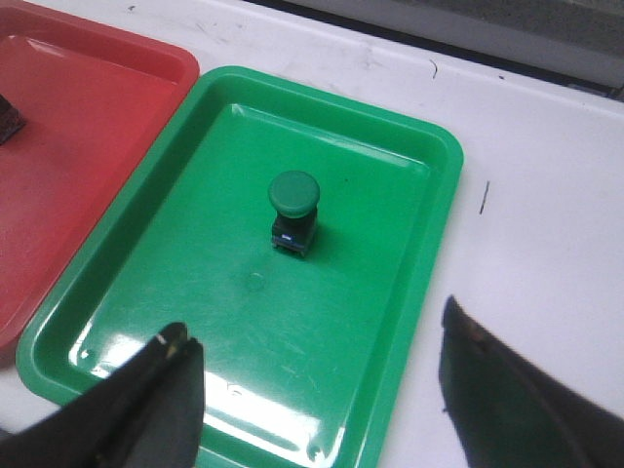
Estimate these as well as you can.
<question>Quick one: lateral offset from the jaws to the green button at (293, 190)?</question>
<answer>1.6 centimeters to the left.</answer>
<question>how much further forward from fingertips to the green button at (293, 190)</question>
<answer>23.5 centimeters more.</answer>
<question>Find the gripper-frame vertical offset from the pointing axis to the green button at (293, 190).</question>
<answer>Go 2.9 centimeters down.</answer>
